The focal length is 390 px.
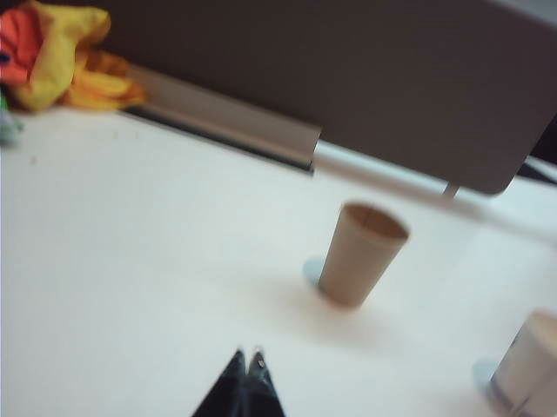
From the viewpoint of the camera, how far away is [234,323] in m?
0.342

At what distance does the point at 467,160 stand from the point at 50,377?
2.537ft

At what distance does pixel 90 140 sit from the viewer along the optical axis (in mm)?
542

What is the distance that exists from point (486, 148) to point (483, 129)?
4.2cm

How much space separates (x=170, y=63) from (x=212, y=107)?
10.6 cm

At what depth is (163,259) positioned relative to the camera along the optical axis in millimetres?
383

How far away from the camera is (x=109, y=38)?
0.697m

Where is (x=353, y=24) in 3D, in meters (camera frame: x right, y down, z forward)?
(0.115, -0.314, 0.672)

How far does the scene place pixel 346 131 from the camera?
771mm

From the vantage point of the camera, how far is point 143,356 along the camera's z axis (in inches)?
11.36

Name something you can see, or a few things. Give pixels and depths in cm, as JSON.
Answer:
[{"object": "white cup", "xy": [531, 366], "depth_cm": 34.2}, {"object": "tan cup", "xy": [360, 253], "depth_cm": 37.4}]

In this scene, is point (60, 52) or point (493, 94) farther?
point (493, 94)

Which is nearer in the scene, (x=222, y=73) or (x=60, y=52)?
(x=60, y=52)

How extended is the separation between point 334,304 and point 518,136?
0.584 metres

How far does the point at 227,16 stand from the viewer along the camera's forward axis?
672 mm

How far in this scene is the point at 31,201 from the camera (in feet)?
1.294

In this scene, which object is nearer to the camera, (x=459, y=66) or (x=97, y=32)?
(x=97, y=32)

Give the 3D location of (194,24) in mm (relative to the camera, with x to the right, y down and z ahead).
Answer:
(-157, -317, 680)
